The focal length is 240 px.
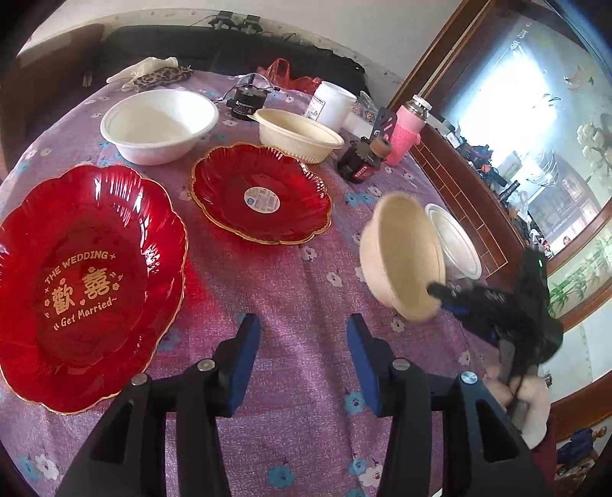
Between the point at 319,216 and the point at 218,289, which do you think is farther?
the point at 319,216

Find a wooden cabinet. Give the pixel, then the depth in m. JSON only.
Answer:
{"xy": [471, 214], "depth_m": 0.889}

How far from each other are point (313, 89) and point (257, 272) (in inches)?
46.66

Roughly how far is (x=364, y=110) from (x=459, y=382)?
1.366m

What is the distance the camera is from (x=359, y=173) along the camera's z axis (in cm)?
36.7

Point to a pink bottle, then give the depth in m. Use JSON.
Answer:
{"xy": [407, 134], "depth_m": 0.432}

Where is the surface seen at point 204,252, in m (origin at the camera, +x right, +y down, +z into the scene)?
(-0.091, -0.005, 0.202)

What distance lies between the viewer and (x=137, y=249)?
0.164 metres

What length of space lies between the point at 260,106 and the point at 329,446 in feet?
1.635

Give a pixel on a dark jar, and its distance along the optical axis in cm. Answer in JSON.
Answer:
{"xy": [362, 161], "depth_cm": 34.5}

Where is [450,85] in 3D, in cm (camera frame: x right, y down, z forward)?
(97.2, -115.0, 101.3)

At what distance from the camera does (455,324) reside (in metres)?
0.297

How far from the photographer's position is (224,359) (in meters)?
0.080

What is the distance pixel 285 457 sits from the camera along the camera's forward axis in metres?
0.130

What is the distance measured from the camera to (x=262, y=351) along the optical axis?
0.176 meters

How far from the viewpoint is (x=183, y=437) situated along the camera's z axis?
0.143 feet

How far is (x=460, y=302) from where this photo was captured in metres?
0.225

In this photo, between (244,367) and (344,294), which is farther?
(344,294)

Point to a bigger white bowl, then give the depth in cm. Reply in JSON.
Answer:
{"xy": [159, 122], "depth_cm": 24.8}

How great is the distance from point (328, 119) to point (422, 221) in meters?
0.294

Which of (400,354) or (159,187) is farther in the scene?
(400,354)
